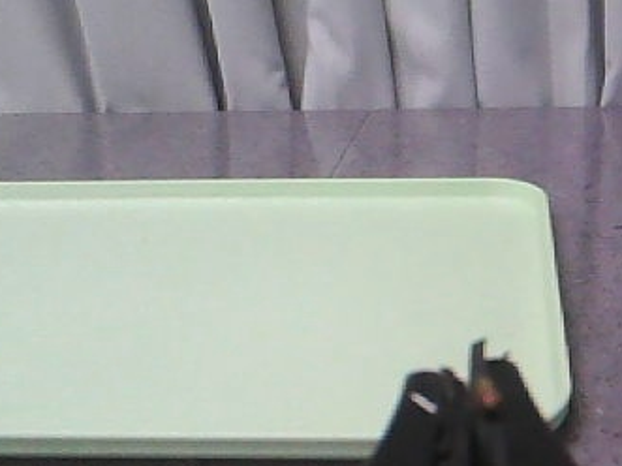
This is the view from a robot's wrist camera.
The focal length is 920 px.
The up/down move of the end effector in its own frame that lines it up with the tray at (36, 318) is 5.0 in down.
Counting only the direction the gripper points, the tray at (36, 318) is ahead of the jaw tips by 10.3 in.
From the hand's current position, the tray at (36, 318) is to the left.
